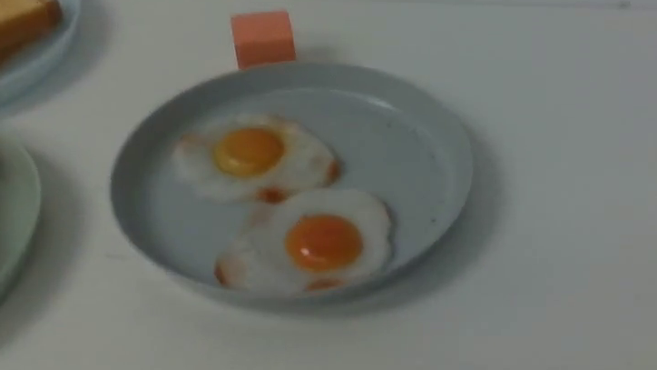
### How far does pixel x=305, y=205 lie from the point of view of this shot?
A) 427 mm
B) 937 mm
A

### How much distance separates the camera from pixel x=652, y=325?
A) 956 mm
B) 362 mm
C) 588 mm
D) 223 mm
B

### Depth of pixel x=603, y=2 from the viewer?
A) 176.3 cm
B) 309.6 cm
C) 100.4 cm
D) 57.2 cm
D

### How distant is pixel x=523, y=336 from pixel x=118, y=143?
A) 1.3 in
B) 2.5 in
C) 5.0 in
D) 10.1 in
D

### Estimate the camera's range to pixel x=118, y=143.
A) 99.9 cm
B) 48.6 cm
B

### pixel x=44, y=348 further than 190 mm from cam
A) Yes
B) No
A

